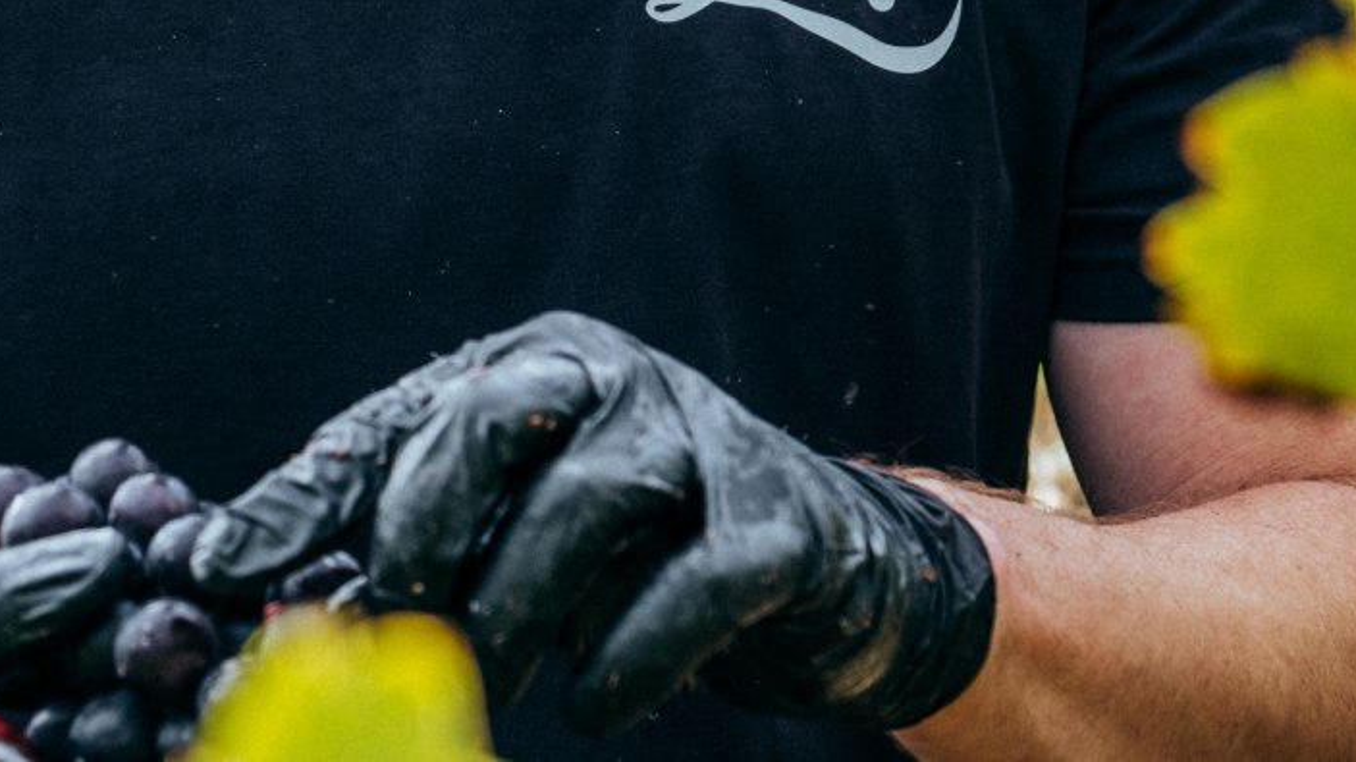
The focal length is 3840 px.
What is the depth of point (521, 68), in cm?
112.3
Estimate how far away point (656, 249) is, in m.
1.12
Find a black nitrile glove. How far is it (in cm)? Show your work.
Location: (629, 537)
Opposite edges: (292, 460), (988, 618)
Apparent size = √((988 - 292)² + (618 - 460)²) = 714 px
True size ≈ 17.1 cm
Distance = focal length × true size / apparent size = 3840 × 17.1 / 714 = 92.0 cm
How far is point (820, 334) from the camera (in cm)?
114.6
